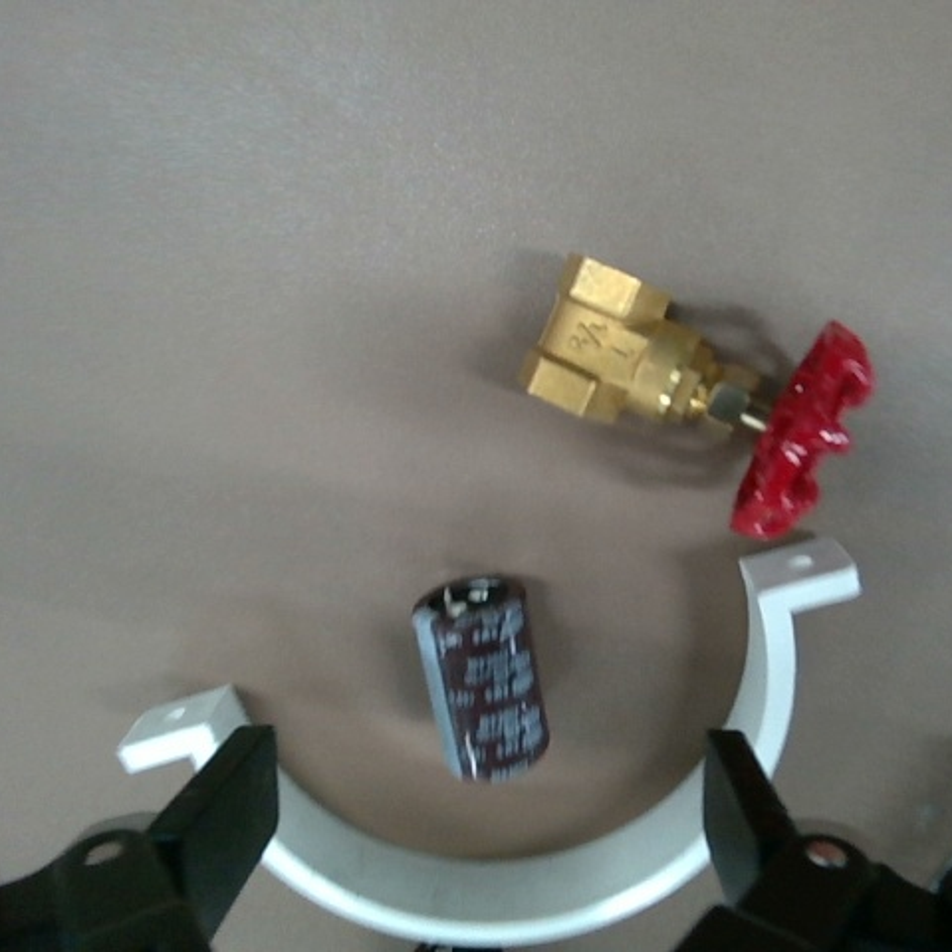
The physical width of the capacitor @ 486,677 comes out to 29 millimeters.
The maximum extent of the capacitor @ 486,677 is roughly 54 millimeters.
